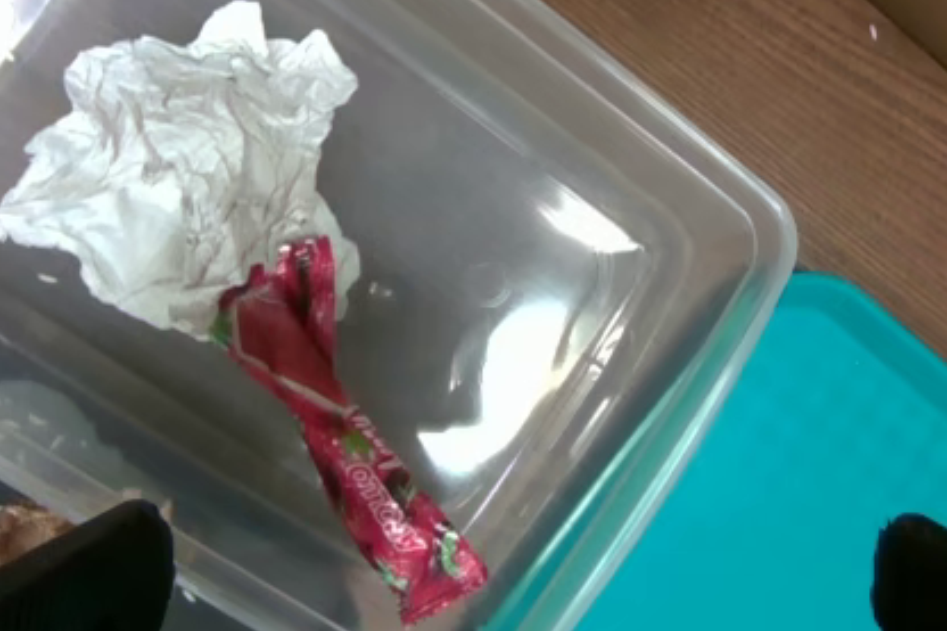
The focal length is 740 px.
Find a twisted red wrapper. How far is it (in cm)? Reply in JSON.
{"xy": [344, 443], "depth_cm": 23.5}
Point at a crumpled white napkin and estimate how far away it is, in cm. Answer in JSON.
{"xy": [185, 169], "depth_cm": 25.4}
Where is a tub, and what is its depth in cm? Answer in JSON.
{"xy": [718, 212], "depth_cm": 24.3}
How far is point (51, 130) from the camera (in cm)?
25.5
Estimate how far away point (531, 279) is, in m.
0.315
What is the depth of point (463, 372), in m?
0.309
